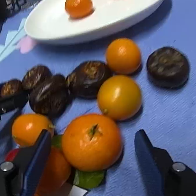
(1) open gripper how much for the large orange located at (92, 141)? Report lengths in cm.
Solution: 4.3cm
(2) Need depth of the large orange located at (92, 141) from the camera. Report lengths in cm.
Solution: 11.0cm
